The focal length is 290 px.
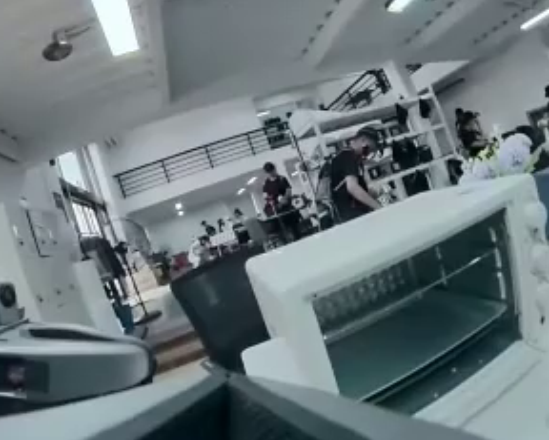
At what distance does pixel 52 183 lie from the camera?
3312mm

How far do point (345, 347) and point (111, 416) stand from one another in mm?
461

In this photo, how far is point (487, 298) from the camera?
0.416 meters

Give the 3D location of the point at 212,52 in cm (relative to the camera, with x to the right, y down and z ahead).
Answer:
(-61.5, -178.9, 278.6)

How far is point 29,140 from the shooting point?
2.592 m

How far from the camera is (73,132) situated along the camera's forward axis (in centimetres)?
274.1

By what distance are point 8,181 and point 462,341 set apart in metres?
3.615

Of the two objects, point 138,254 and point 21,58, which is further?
point 138,254

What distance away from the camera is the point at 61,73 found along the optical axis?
1982 millimetres

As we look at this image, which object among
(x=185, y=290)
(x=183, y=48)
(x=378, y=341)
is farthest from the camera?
(x=183, y=48)

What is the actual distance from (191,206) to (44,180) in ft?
6.821

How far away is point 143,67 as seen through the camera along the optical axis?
98.71 inches

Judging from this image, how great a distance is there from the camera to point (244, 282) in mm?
1160

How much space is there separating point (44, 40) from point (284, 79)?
8.832 feet

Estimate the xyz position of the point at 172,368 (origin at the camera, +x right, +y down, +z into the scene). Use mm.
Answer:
(-977, 1462, 2492)

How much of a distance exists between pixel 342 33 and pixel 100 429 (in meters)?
3.656

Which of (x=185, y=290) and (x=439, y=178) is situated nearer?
(x=185, y=290)

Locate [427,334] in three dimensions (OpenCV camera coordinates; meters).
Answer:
(0.243, 0.173, 0.409)

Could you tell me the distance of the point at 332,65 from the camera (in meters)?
3.686

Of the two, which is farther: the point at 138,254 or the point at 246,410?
the point at 138,254

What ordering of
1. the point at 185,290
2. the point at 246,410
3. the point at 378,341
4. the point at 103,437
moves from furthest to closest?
the point at 185,290
the point at 378,341
the point at 246,410
the point at 103,437

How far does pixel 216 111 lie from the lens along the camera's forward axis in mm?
4028

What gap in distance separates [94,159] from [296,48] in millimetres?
3045
